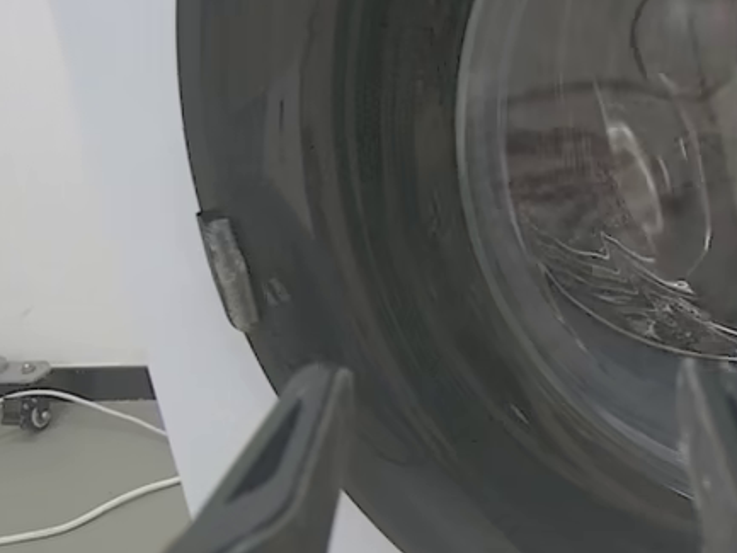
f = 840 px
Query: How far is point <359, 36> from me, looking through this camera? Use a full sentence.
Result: Point <359, 36> appears at a camera distance of 30.9 centimeters.
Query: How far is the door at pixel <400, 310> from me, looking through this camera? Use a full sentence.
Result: The door at pixel <400, 310> appears at a camera distance of 34.9 centimeters.
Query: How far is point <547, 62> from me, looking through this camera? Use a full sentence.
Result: Point <547, 62> appears at a camera distance of 33.8 centimeters.
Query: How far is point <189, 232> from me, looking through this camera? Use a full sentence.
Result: Point <189, 232> appears at a camera distance of 37.3 centimeters.
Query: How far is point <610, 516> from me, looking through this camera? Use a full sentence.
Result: Point <610, 516> appears at a camera distance of 36.6 centimeters.
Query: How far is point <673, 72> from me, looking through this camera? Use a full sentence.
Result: Point <673, 72> appears at a camera distance of 34.2 centimeters.
